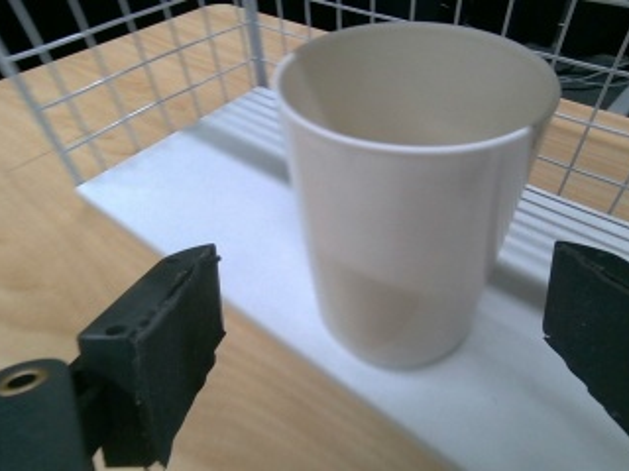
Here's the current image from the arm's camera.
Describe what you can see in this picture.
A plain white cup stands on a white board inside a wire rack on a wooden surface, with my dark gripper fingers on either side in the foreground.
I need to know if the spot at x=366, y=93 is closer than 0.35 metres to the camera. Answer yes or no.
Yes.
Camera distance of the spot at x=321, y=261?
0.132 metres.
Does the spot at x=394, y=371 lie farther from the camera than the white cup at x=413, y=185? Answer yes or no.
Yes.
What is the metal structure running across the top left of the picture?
A wire grid panel
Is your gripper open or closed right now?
My gripper is open.
